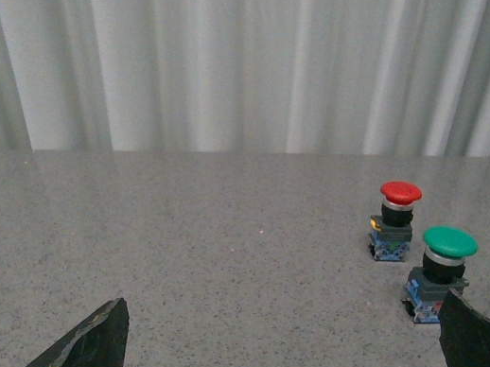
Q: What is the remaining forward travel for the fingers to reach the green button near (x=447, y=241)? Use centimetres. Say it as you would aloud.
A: sixteen centimetres
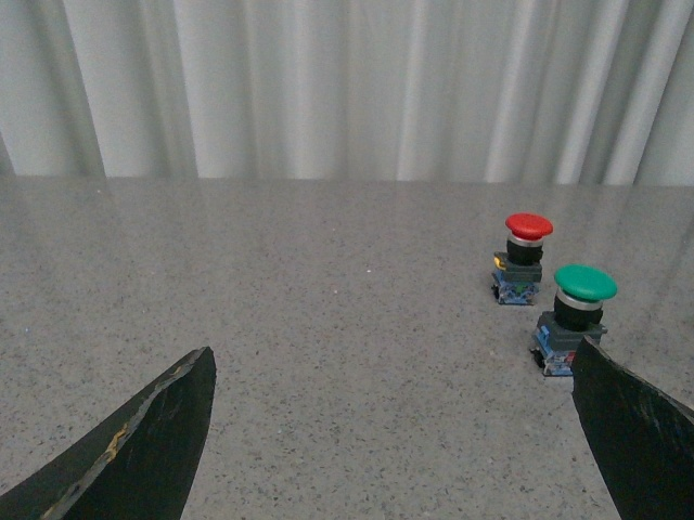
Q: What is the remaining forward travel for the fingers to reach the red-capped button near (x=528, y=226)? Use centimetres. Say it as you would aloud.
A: twenty-four centimetres
